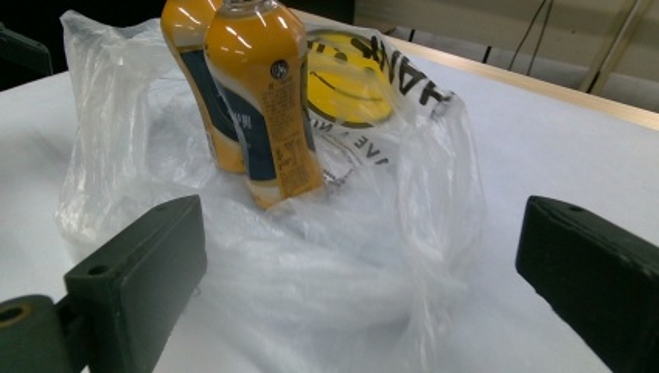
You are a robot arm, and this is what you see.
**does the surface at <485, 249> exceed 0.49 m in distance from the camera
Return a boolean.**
False

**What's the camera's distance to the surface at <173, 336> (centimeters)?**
19.5

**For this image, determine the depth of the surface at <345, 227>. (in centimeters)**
22.9

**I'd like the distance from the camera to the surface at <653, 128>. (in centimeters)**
31.3

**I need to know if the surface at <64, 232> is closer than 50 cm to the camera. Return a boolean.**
True

